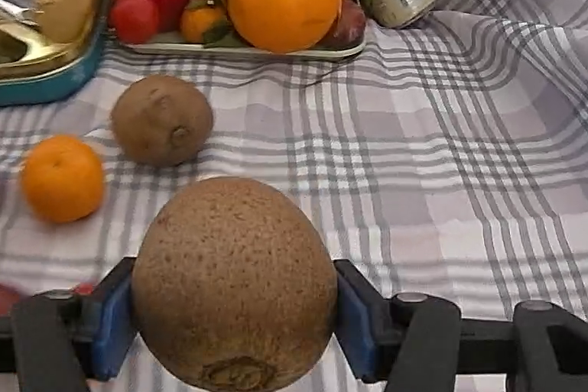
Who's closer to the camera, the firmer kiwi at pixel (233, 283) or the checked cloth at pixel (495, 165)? the firmer kiwi
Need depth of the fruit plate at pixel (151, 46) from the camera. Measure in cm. 39.0 cm
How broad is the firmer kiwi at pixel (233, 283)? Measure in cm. 4.5 cm
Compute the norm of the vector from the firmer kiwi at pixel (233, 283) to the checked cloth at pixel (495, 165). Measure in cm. 25.4 cm
